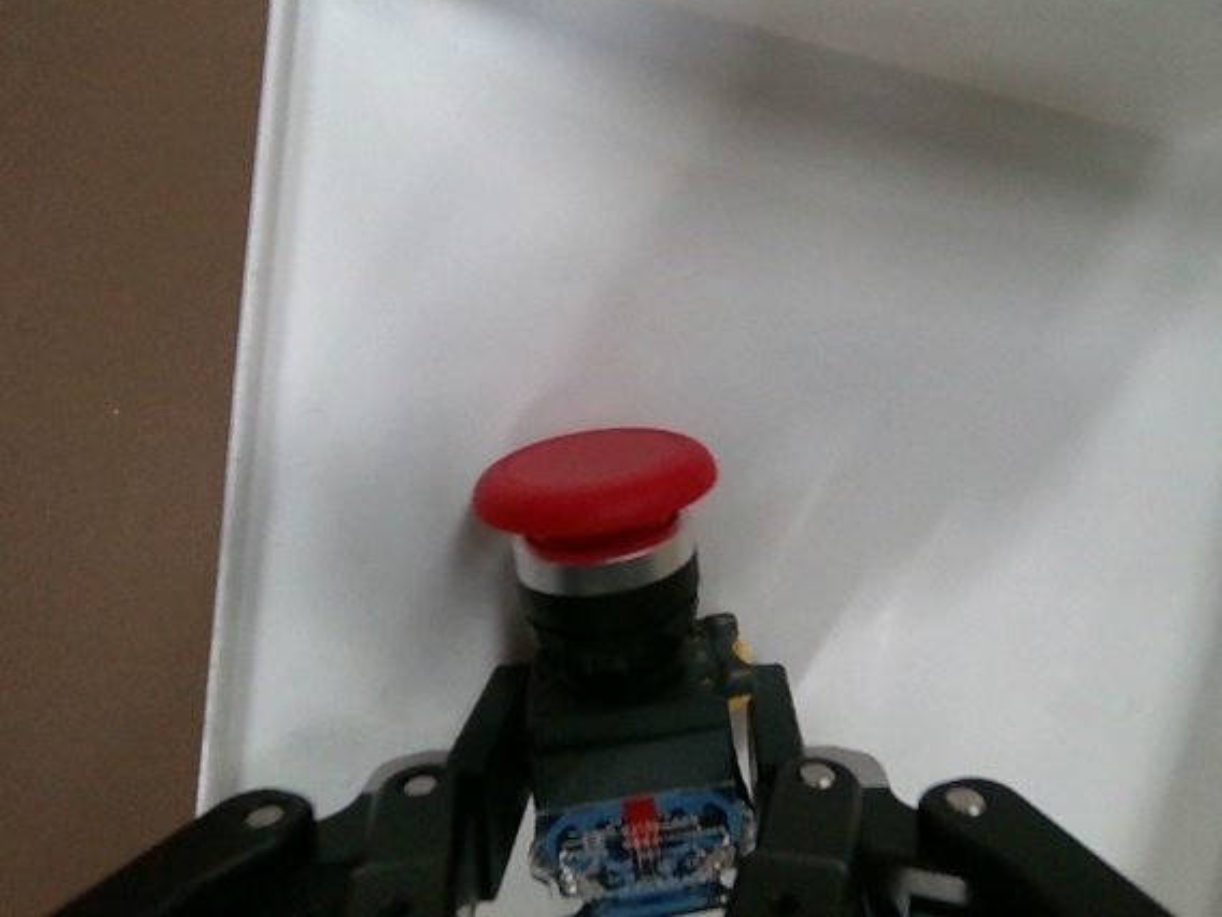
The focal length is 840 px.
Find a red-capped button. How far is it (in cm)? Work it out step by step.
Pixel: (599, 496)
Opposite edges: (474, 494), (702, 494)
Apparent size = 702 - 474 = 228 px
True size: about 3.6 cm
Depth = focal length * true size / apparent size = 840 * 3.6 / 228 = 13.3 cm
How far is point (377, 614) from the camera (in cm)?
14.8
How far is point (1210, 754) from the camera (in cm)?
19.6
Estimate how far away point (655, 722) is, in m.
0.131
